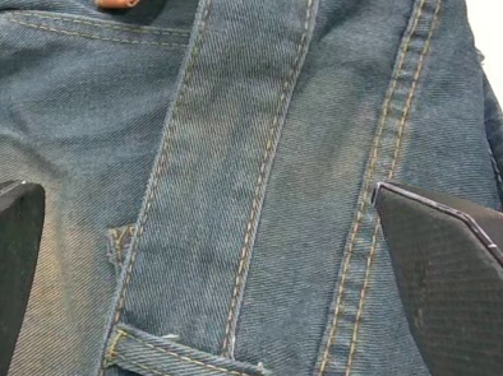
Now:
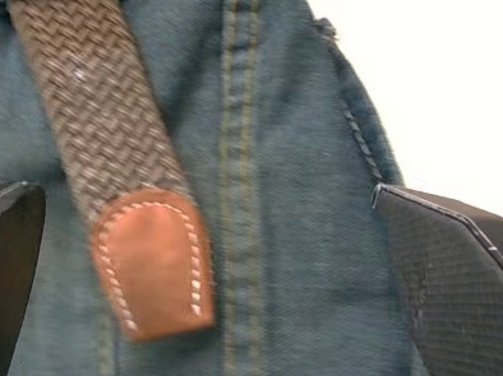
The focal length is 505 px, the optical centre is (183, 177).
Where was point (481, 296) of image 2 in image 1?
on the gripper
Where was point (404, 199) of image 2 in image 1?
on the gripper
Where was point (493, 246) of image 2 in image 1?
on the gripper
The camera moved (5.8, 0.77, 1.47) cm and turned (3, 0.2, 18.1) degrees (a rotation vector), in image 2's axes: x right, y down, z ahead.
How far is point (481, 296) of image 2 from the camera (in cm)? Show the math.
Same point in image 1: it moves with the camera, so can't triangulate
Estimated depth ≈ 6.9 cm
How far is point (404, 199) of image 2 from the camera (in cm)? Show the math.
Same point in image 1: it moves with the camera, so can't triangulate
Estimated depth ≈ 9.1 cm
